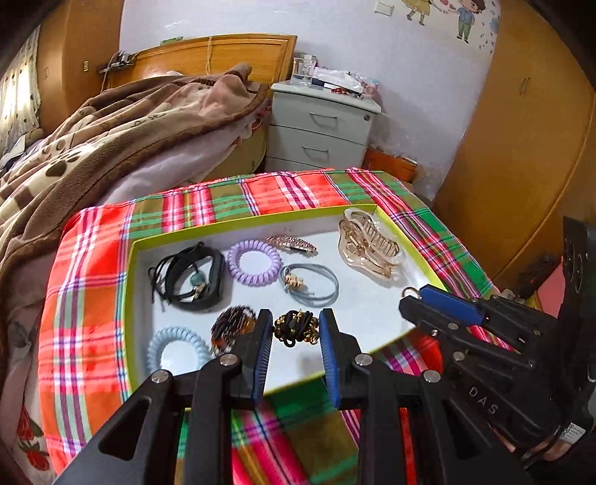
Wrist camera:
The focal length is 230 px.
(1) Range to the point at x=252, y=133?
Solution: 745 millimetres
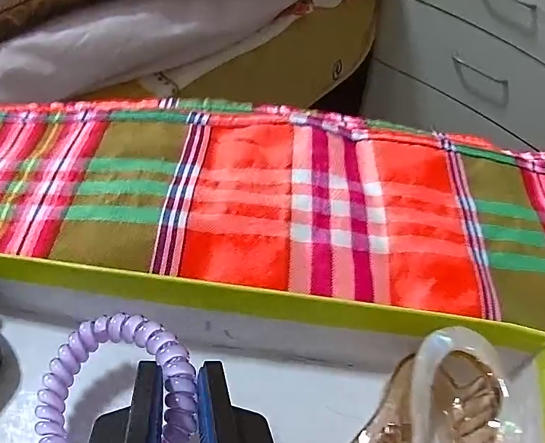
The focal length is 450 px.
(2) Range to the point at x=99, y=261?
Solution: 159 millimetres
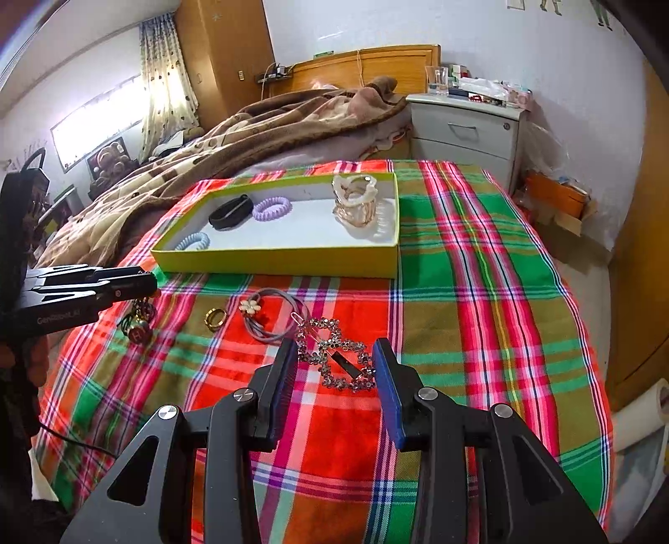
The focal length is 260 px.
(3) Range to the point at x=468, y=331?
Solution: 161 millimetres
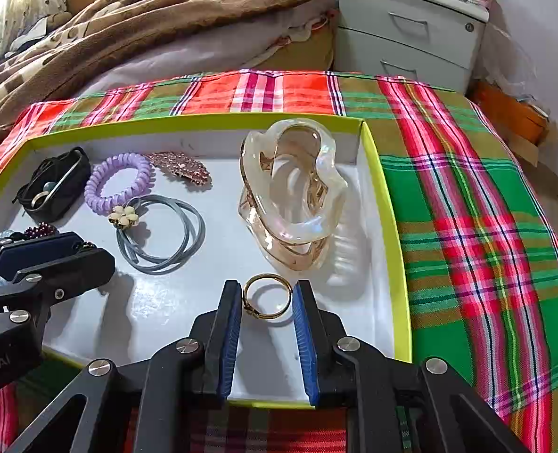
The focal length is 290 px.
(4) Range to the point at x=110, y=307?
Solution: 126 millimetres
